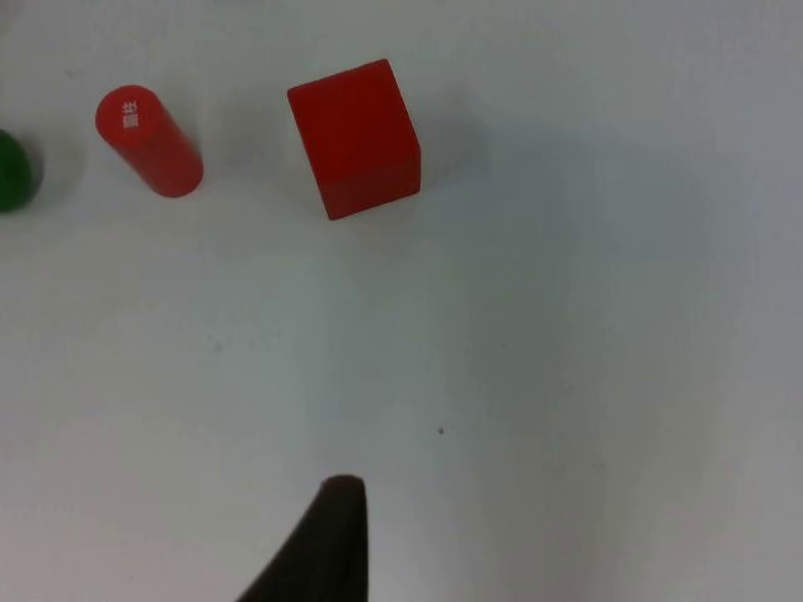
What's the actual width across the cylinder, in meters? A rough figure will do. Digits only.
0.03
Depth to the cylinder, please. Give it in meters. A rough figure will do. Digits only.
0.33
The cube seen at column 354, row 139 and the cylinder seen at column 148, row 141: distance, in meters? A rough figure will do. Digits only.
0.09
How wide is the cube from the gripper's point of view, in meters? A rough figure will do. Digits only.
0.05
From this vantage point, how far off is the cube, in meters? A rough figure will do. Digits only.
0.34
